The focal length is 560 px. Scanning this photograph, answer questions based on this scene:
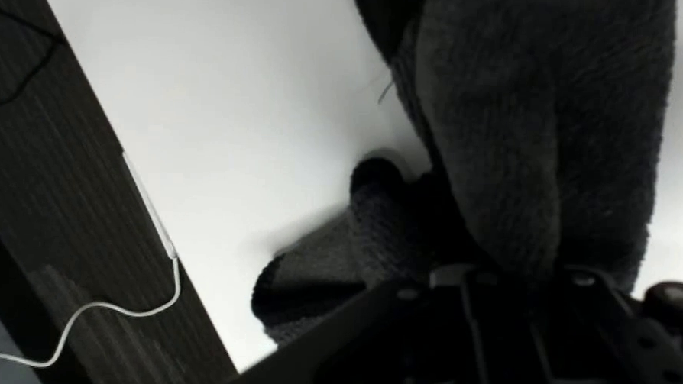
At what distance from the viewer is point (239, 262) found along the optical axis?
0.21 meters

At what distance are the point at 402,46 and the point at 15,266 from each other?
4.581 feet

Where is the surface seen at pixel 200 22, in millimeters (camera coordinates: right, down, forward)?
(-44, -53, 180)

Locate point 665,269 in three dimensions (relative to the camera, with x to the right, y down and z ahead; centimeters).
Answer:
(9.9, 2.4, 16.3)

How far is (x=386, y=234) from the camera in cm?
16.0

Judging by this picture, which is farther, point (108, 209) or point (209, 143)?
point (108, 209)

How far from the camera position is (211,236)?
206 millimetres

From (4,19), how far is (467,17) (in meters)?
1.22

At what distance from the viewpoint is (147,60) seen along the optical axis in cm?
19.0

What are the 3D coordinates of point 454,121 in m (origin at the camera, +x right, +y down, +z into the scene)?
(0.028, -0.017, 0.135)

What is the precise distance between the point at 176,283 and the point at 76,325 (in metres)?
0.30

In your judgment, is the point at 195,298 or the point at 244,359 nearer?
the point at 244,359

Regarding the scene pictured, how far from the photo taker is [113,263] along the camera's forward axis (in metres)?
1.24

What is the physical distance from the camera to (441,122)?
13.7 cm

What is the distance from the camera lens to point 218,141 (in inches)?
7.59

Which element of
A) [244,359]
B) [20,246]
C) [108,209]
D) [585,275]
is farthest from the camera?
[20,246]

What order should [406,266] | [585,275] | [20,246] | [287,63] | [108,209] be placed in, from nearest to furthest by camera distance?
[585,275] < [406,266] < [287,63] < [108,209] < [20,246]

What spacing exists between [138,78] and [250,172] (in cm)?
4.8

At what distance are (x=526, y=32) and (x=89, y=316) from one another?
1.36m

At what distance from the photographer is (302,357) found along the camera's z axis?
0.329 feet

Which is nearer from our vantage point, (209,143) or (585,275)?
(585,275)

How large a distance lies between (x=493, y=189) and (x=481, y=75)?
0.091 feet

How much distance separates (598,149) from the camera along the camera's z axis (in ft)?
0.45
